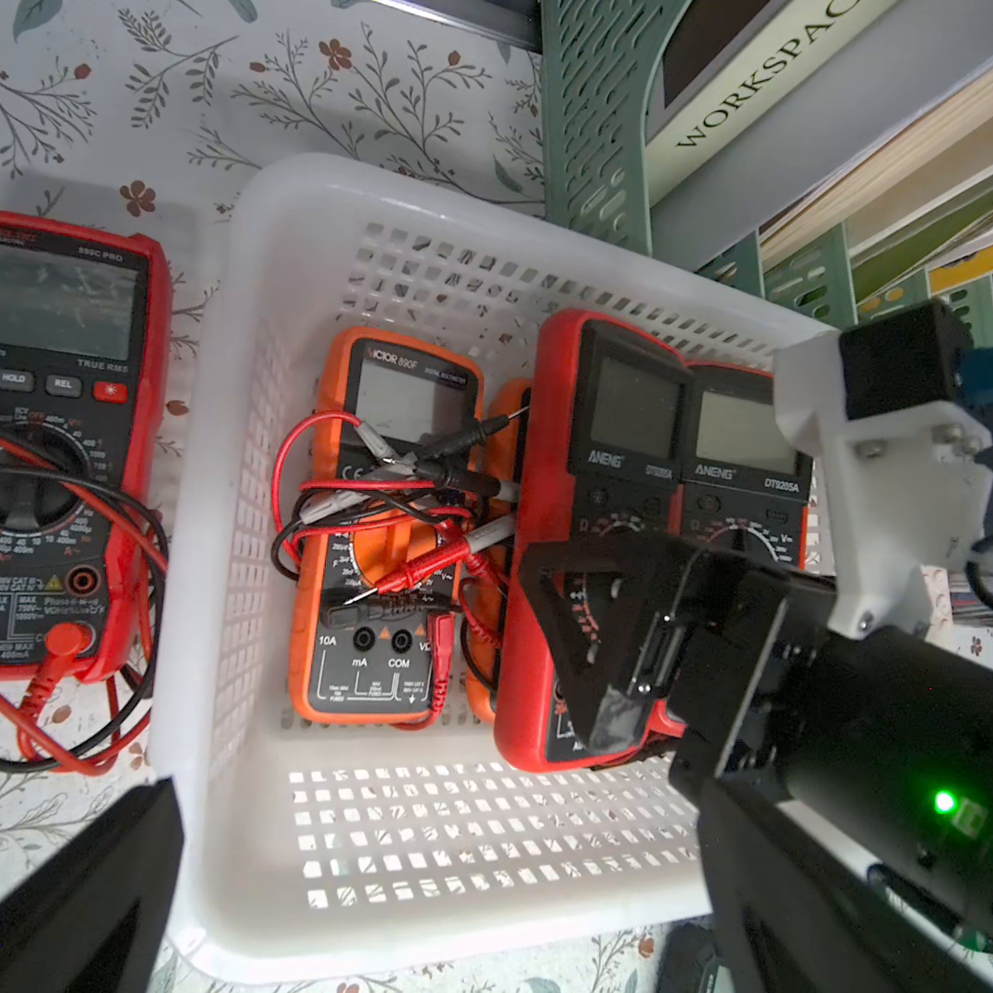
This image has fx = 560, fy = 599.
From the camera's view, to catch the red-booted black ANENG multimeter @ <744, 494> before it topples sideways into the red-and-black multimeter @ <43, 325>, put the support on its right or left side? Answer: left
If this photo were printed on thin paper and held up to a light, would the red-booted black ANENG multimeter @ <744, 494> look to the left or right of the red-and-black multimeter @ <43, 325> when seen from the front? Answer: right
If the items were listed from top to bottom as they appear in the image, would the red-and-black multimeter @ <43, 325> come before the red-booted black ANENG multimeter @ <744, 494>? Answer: yes
